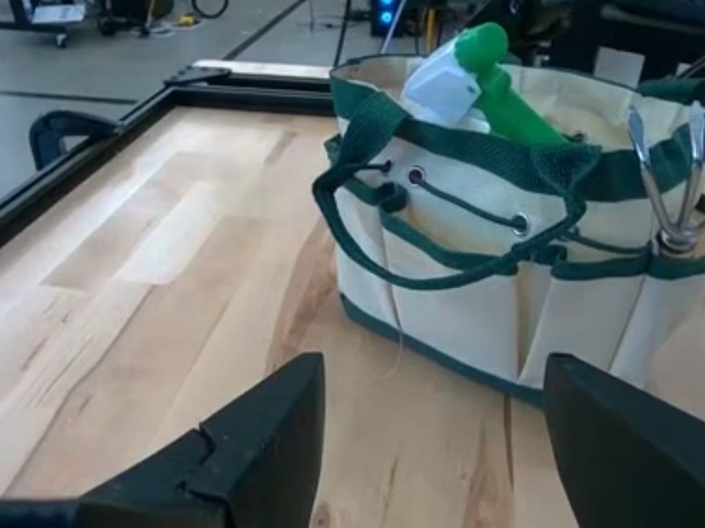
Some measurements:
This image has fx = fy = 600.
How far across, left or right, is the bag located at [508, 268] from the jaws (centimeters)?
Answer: right 4.5
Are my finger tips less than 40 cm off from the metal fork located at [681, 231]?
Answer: yes
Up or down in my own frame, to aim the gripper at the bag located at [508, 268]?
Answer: down
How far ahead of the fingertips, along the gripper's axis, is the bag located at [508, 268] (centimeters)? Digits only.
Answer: 15.7
